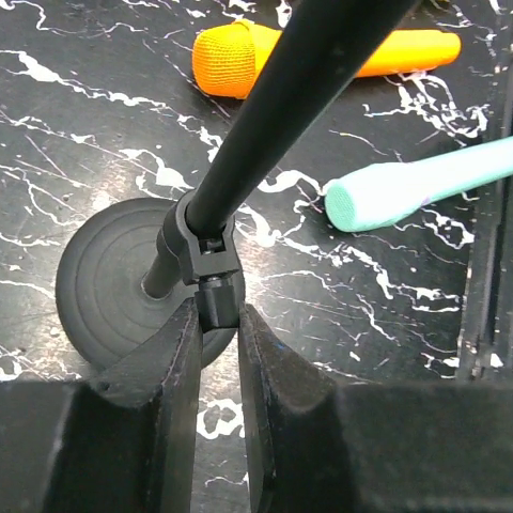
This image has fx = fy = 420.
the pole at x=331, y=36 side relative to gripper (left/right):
right
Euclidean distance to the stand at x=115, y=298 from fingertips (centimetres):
12
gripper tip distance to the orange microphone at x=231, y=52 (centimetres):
19
